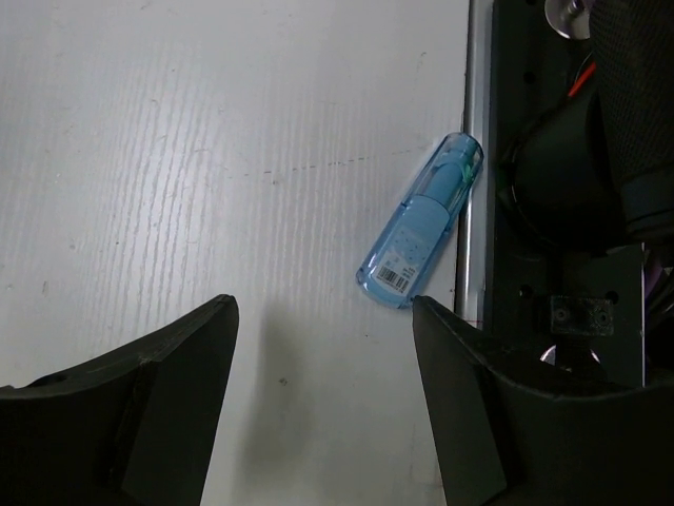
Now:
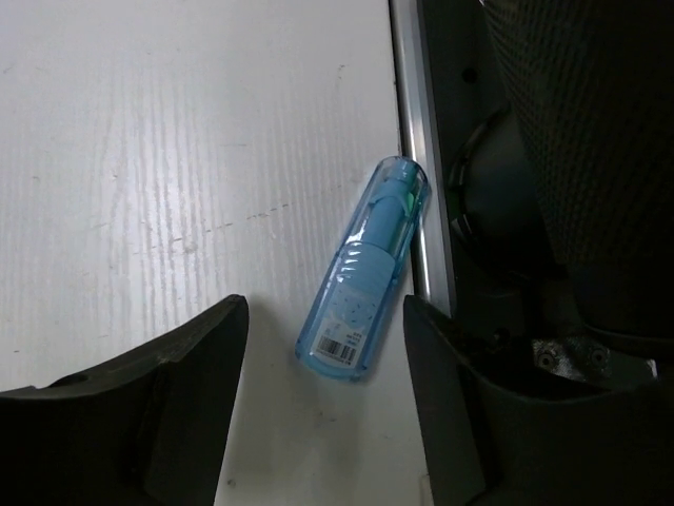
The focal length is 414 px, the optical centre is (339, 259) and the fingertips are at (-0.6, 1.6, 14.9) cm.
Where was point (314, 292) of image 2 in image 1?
[377, 233]
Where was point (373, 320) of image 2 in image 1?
[425, 261]
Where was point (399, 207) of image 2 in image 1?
[459, 173]
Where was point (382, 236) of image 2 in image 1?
[442, 194]
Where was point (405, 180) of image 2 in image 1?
[466, 152]
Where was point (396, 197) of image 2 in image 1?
[457, 165]
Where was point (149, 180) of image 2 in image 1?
[249, 120]
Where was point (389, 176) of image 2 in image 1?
[452, 148]
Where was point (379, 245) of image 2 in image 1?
[438, 200]
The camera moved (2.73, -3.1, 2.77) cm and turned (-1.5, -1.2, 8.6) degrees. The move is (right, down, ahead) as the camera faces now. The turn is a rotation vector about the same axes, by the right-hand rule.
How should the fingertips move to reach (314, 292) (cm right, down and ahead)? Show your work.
Same point in image 1: (377, 233)
Lens distortion: small
Without the rotation = (377, 233) rotated by (1.5, 1.2, -8.6) degrees = (381, 216)
Parallax in y = 216 − 292 = -76 px
Pixels from centre = 216 − 259 = -43 px
Depth = (focal length × move down − pixels from centre × move ahead) ÷ parallax = (414 × (-3.1) − (-43) × 2.77) ÷ (-76) = (-1283.4 − (-119.11)) ÷ (-76) = -1164.29 ÷ (-76) = 15.3 cm
Right of the camera = (x − centre x) × depth ÷ focal length = (314 − 339) × 15.3 ÷ 414 = -0.9 cm
Down from the camera = (y − centre y) × depth ÷ focal length = (292 − 259) × 15.3 ÷ 414 = 1.2 cm
From the fingertips = (right, down, depth) − fingertips = (-0.9, 1.2, 15.3) − (-0.6, 1.6, 14.9) = (-0.3, -0.4, 0.4) cm
Is that point where the fingertips would close? maybe
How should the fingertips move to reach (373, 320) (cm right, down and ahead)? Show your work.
Same point in image 1: (425, 261)
Lens distortion: small
Without the rotation = (425, 261) rotated by (1.5, 1.2, -8.6) degrees = (433, 237)
Parallax in y = 237 − 320 = -83 px
Pixels from centre = 237 − 259 = -22 px
Depth = (focal length × move down − pixels from centre × move ahead) ÷ parallax = (414 × (-3.1) − (-22) × 2.77) ÷ (-83) = (-1283.4 − (-60.94)) ÷ (-83) = -1222.46 ÷ (-83) = 14.7 cm
Right of the camera = (x − centre x) × depth ÷ focal length = (373 − 339) × 14.7 ÷ 414 = 1.2 cm
Down from the camera = (y − centre y) × depth ÷ focal length = (320 − 259) × 14.7 ÷ 414 = 2.2 cm
From the fingertips = (right, down, depth) − fingertips = (1.2, 2.2, 14.7) − (-0.6, 1.6, 14.9) = (1.8, 0.6, -0.2) cm
Is that point where the fingertips would close? yes
